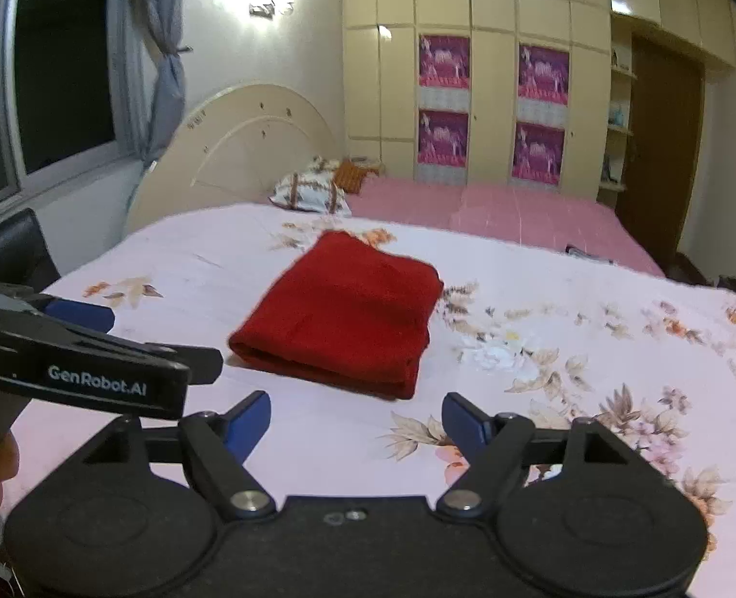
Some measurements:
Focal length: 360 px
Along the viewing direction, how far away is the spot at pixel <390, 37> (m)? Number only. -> 2.17
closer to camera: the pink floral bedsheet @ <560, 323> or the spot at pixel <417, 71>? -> pink floral bedsheet @ <560, 323>
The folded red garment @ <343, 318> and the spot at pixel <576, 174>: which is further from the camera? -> spot at pixel <576, 174>
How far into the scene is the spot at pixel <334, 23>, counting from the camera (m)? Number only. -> 2.08
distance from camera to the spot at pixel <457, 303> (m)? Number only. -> 0.51
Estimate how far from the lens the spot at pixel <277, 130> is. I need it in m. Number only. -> 1.76
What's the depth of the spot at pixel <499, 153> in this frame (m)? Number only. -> 2.41
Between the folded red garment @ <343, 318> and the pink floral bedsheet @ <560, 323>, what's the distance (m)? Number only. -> 0.31
